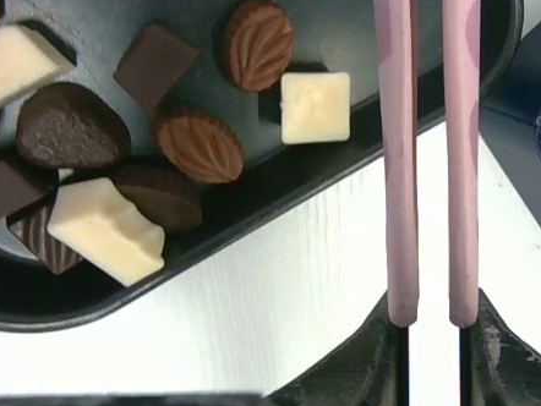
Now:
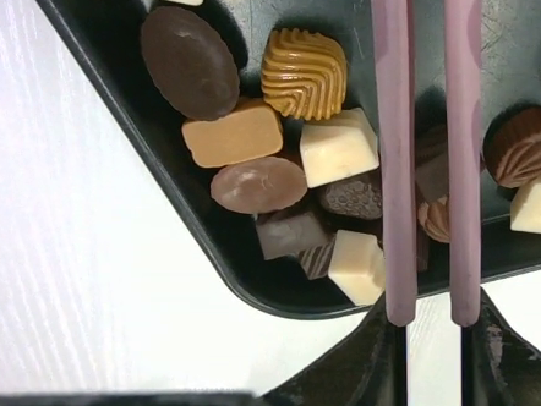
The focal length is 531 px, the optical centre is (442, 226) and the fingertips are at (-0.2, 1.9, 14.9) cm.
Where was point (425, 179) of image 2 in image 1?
[132, 82]
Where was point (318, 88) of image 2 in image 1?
out of view
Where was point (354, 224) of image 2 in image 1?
[77, 175]
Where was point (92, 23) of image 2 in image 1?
out of view
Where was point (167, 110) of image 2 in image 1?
out of view
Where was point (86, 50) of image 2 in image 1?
out of view
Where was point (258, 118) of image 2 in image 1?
out of view
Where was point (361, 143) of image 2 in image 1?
[23, 45]
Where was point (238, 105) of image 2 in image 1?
out of view
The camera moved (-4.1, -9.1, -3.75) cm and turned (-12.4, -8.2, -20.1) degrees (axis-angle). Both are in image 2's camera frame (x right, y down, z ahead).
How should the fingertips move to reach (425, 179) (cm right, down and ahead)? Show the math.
In image 1: (132, 82)
Lens distortion: small
With the camera's turn undone = (132, 82) rotated by (12.4, 8.2, 20.1) degrees = (288, -127)
Parallax in y = -127 - 179 = -306 px
Pixels from centre = -127 - 226 = -353 px
Depth = (focal length * move down - pixels from centre * move ahead) / parallax = (531 * (-9.1) - (-353) * (-3.75)) / (-306) = (-4832.1 - 1323.75) / (-306) = -6155.85 / (-306) = 20.1 cm
Right of the camera = (x - centre x) * depth / focal length = (425 - 442) * 20.1 / 531 = -0.6 cm
Down from the camera = (y - centre y) * depth / focal length = (179 - 226) * 20.1 / 531 = -1.8 cm
Offset = (right, down, depth) - fingertips = (-0.6, -1.8, 20.1) - (-0.2, 1.9, 14.9) = (-0.4, -3.7, 5.2) cm
Would the fingertips close on that exact spot? no
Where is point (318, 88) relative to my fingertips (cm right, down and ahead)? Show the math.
In image 1: out of view, so can't triangulate
Depth by eye ~ 17.5 cm
Right of the camera = (x - centre x) * depth / focal length = (318 - 442) * 17.5 / 531 = -4.1 cm
Down from the camera = (y - centre y) * depth / focal length = (88 - 226) * 17.5 / 531 = -4.5 cm
Offset = (right, down, depth) - fingertips = (-4.1, -4.5, 17.5) - (-0.2, 1.9, 14.9) = (-3.9, -6.4, 2.6) cm
Would the fingertips close on that exact spot? no
